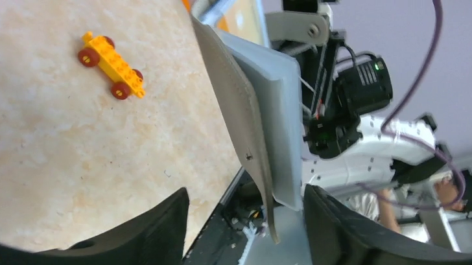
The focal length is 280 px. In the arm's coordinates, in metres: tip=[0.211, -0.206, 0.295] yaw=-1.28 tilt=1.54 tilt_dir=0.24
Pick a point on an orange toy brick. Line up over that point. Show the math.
Orange toy brick: pixel (97, 54)
Going straight down, the gripper lands at: (250, 191)
Gap right in the picture ≈ -0.045 m
Gap up in the picture ≈ 0.299 m
Picture right, in the arm's axes = (cos(yaw), sin(yaw)) = (cos(-1.28), sin(-1.28)) = (0.287, -0.958)
Picture up, in the arm's axes = (-sin(yaw), cos(yaw)) = (0.958, 0.287)
Move = gap right · picture right + gap up · picture up = -0.045 · (0.287, -0.958) + 0.299 · (0.958, 0.287) = (0.274, 0.129) m
Target = tip + move = (0.211, -0.206) + (0.274, 0.129) = (0.485, -0.077) m
Distance to move = √(0.274² + 0.129²) = 0.303 m
Lined up before the move (within 0.02 m)? 0.303 ≥ 0.02, so no
